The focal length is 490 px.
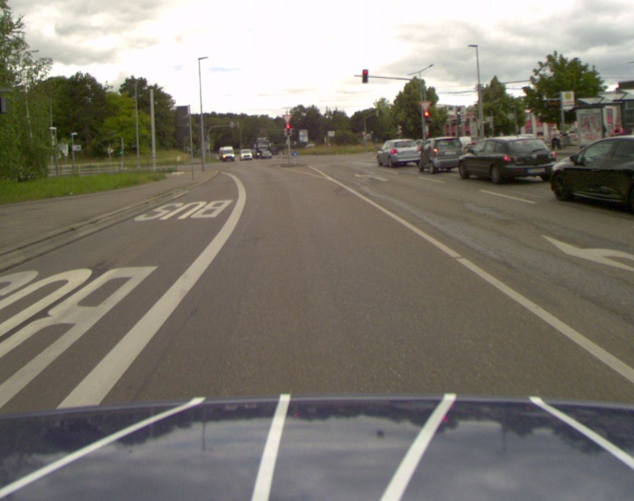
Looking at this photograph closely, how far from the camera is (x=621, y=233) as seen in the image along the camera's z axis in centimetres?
826

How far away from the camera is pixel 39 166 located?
24.5m

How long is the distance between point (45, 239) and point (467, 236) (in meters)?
7.78

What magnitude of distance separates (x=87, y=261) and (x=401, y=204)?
26.3 feet

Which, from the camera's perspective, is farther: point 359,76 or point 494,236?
point 359,76

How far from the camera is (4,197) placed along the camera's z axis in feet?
60.8

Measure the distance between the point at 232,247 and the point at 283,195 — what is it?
347 inches

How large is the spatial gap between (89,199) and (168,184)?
710cm

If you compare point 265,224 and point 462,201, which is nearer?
point 265,224

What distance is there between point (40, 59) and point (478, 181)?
2299 cm

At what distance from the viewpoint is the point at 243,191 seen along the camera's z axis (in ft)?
63.3

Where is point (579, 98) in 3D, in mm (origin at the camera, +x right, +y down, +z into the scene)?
(18628, -10887, 34760)

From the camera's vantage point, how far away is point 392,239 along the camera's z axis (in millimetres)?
8659

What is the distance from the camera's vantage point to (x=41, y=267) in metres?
7.61

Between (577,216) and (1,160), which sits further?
(1,160)

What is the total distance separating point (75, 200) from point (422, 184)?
501 inches

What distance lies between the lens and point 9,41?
57.2ft

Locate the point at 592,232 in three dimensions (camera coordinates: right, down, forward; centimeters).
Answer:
(445, -34, 838)

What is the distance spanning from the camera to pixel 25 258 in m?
7.71

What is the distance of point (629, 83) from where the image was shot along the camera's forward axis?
27.8 meters

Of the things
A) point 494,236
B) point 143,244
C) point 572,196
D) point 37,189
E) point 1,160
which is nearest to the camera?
point 494,236

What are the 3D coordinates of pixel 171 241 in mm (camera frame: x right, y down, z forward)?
(-2809, -177, 9258)

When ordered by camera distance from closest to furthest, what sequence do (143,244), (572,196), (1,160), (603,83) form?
(143,244) < (572,196) < (1,160) < (603,83)
